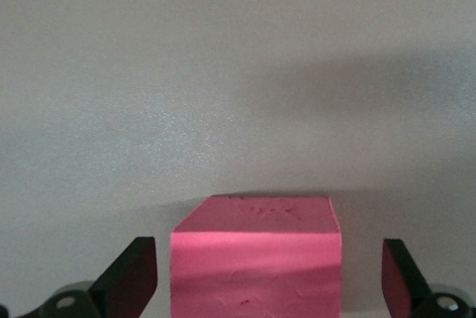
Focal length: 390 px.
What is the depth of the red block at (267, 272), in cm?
13.9
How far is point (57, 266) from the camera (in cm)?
19.8
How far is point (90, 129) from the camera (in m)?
0.197
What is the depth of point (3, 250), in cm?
19.8
